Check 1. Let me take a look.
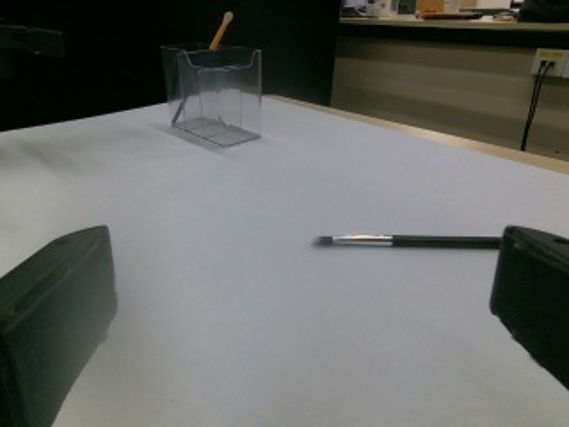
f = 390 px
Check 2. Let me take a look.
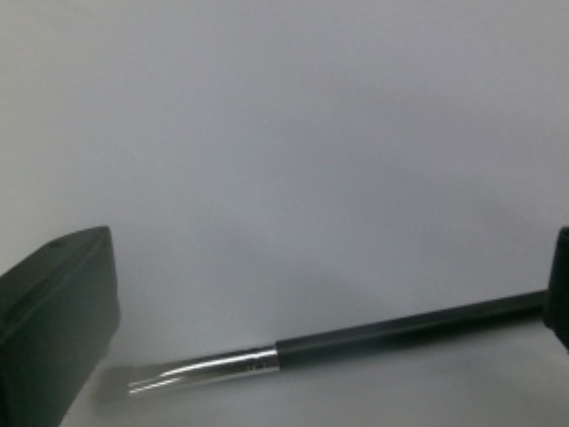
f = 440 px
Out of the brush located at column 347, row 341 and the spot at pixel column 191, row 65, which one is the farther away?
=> the spot at pixel column 191, row 65
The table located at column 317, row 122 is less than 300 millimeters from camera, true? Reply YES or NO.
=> YES
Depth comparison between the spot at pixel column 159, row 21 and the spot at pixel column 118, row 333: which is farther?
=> the spot at pixel column 159, row 21
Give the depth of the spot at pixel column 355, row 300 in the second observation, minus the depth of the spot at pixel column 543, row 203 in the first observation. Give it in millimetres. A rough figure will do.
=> -191 millimeters
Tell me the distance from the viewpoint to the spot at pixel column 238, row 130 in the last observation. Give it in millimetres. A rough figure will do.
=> around 166 millimeters
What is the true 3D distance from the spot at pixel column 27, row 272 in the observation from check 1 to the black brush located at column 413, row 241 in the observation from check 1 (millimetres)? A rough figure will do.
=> around 241 millimeters
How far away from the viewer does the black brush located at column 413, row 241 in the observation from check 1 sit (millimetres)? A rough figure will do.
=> around 265 millimeters
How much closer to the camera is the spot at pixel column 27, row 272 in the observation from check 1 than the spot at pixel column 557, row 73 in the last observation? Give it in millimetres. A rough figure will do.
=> 109 millimeters
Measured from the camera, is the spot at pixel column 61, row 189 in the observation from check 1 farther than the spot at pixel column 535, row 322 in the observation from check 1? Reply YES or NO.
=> YES
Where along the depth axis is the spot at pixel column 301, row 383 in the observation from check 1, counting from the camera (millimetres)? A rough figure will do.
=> around 174 millimeters
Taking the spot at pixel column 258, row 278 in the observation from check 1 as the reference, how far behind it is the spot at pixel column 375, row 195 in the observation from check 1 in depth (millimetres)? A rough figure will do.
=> around 98 millimeters
